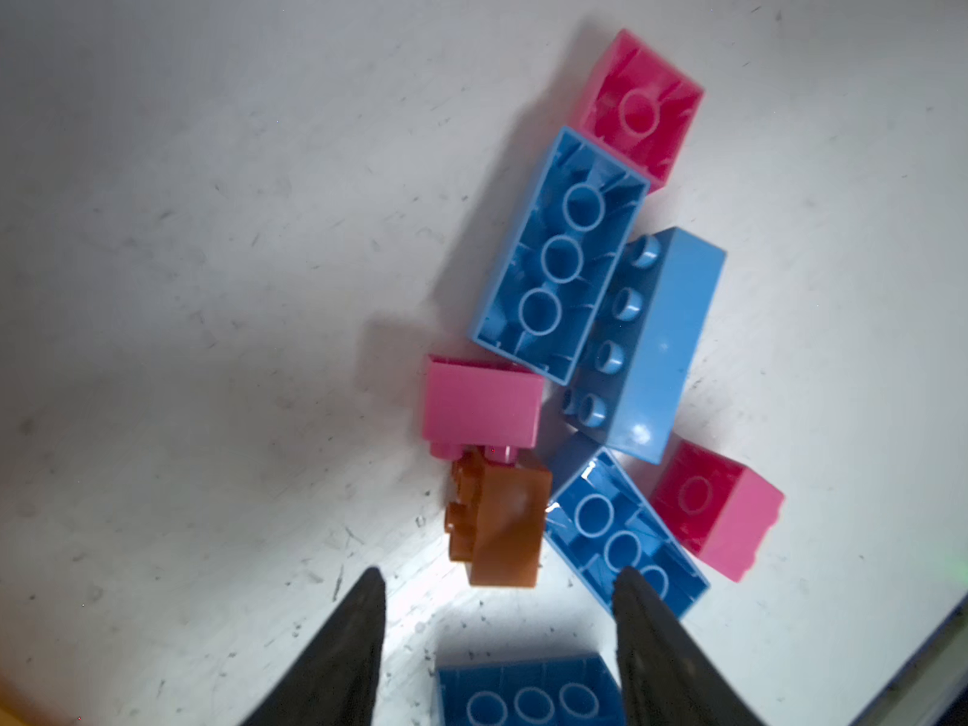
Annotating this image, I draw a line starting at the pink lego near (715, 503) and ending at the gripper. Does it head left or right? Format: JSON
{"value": "left"}
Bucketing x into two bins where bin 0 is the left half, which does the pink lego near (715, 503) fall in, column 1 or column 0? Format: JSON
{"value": "column 1"}
